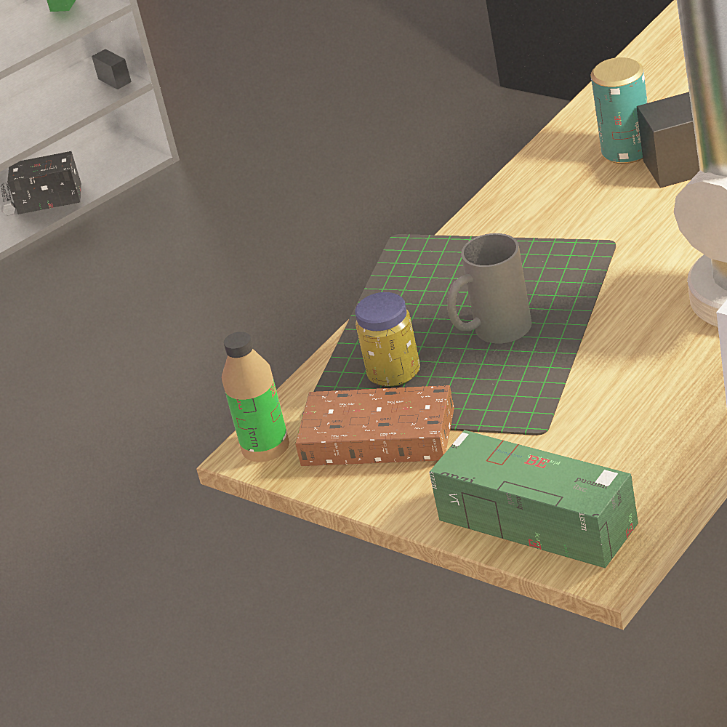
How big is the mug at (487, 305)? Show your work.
Real size ≈ 12.4 cm
Opposite edges: (476, 237), (494, 342)
Apparent size = √((494 - 476)² + (342 - 237)²) = 107 px
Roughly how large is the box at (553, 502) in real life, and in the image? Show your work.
Real size ≈ 21.8 cm
Opposite edges: (432, 468), (635, 525)
Apparent size = √((635 - 432)² + (525 - 468)²) = 211 px
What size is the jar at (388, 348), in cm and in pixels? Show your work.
Real size ≈ 10.8 cm
Opposite edges: (377, 293), (396, 385)
Apparent size = √((396 - 377)² + (385 - 293)²) = 94 px
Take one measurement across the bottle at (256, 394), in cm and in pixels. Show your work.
Real size ≈ 5.4 cm
Opposite edges: (228, 402), (275, 390)
Apparent size = √((275 - 228)² + (402 - 390)²) = 49 px
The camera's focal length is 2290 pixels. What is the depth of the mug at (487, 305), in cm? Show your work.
Depth = focal length · real size / apparent size = 2290 · 12.4 / 107 = 265.4 cm
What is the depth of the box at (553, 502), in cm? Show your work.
Depth = focal length · real size / apparent size = 2290 · 21.8 / 211 = 236.6 cm
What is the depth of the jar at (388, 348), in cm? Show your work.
Depth = focal length · real size / apparent size = 2290 · 10.8 / 94 = 263.1 cm
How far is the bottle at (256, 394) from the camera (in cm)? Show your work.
Depth = focal length · real size / apparent size = 2290 · 5.4 / 49 = 252.4 cm
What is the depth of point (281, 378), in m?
3.828
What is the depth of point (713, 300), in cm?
260.1
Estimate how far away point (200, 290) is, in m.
4.078
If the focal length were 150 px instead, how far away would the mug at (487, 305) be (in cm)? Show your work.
Depth = focal length · real size / apparent size = 150 · 12.4 / 107 = 17.4 cm
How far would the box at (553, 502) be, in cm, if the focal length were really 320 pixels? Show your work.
Depth = focal length · real size / apparent size = 320 · 21.8 / 211 = 33.1 cm
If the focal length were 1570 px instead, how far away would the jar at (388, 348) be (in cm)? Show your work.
Depth = focal length · real size / apparent size = 1570 · 10.8 / 94 = 180.4 cm
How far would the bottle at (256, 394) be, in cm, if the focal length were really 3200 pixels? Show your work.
Depth = focal length · real size / apparent size = 3200 · 5.4 / 49 = 352.7 cm
